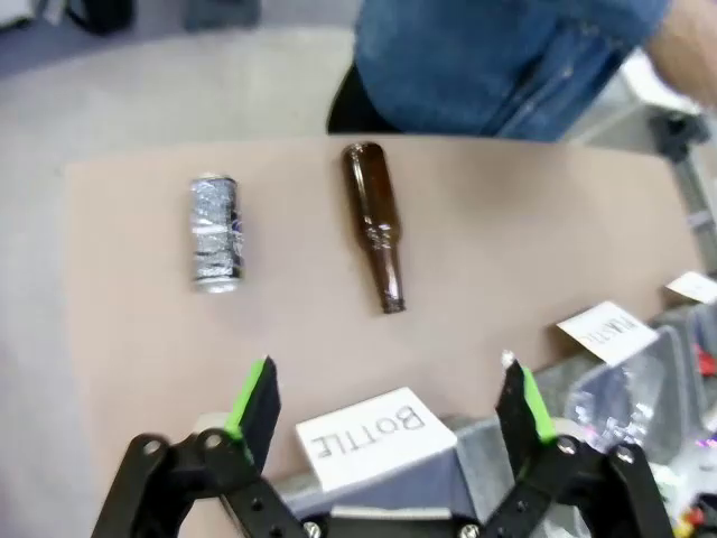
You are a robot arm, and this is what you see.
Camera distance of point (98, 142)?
1.082m.
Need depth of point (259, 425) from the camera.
0.118m.
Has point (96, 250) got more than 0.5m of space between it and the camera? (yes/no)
No.
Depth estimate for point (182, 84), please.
1.209m.
